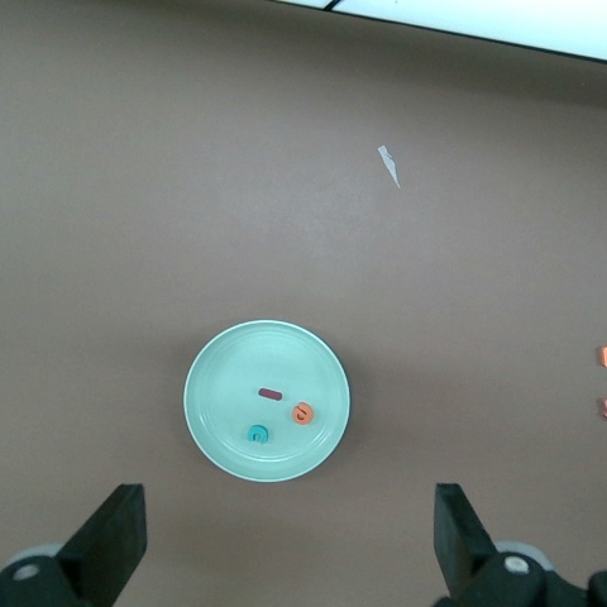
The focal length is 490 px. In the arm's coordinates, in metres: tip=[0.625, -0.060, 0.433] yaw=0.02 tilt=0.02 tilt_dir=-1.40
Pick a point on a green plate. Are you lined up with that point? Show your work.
Green plate: pixel (272, 354)
Going straight down, the gripper lands at: (313, 321)
Error right in the picture: about -0.051 m
Error up in the picture: about -0.040 m
Picture right, in the arm's axes = (cos(yaw), sin(yaw)) = (cos(0.02), sin(0.02)) = (1.000, 0.020)
Picture up, in the arm's axes = (-sin(yaw), cos(yaw)) = (-0.020, 1.000)
Move = error right * picture right + error up * picture up = -0.051 * (1.000, 0.020) + (-0.040) * (-0.020, 1.000) = (-0.050, -0.041) m
Goal = tip + move = (0.625, -0.060) + (-0.050, -0.041) = (0.575, -0.101) m
Distance to move = sqrt((-0.050)^2 + (-0.041)^2) = 0.065 m
Lined up (within 0.02 m)? 0.065 >= 0.02, so no
